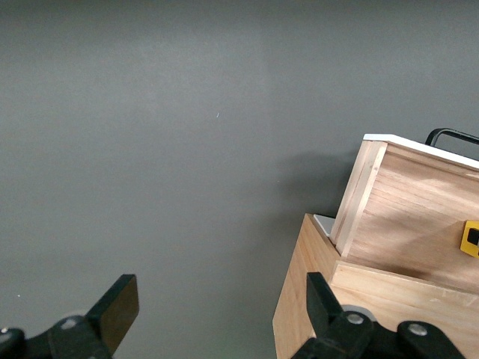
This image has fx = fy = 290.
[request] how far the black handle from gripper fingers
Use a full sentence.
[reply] The straight-line distance between the gripper tips and the black handle is 39.5 centimeters.
